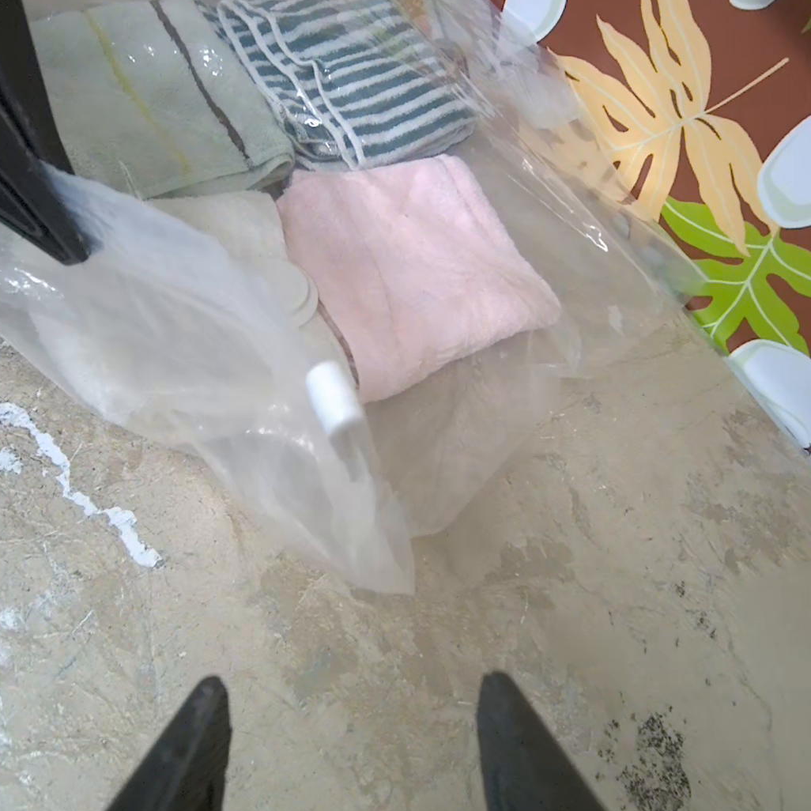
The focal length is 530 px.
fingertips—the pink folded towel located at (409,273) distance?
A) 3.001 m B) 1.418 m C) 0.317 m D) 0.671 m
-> C)
